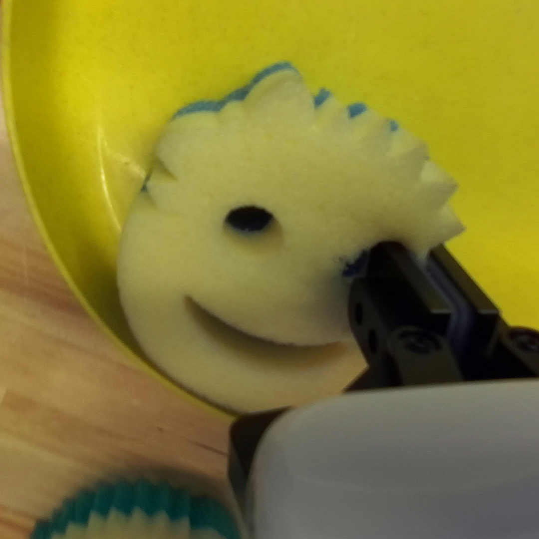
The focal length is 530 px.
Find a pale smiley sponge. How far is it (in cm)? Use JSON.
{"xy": [293, 180], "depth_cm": 13.8}
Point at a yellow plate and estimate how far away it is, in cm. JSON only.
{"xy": [526, 83], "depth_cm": 16.4}
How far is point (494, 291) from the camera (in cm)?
19.7
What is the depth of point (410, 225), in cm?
14.0
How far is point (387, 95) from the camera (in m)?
0.167
